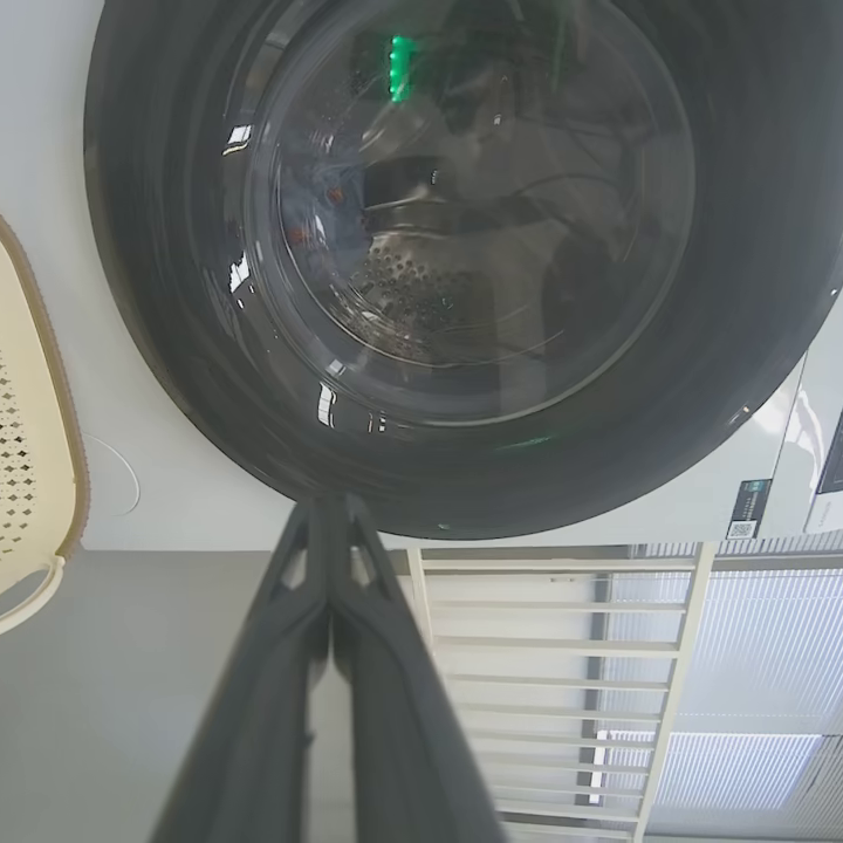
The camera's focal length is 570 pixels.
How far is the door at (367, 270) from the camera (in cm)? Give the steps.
True span ≈ 46.0 cm
Edges: (104, 270), (837, 270)
Apparent span = 837 − 104 = 733 px
Distance from the camera = focal length × true span ÷ apparent span = 570 × 46.0 ÷ 733 = 35.8 cm
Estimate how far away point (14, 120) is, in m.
0.397
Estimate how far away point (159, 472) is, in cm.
55.0
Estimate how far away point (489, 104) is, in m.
0.378
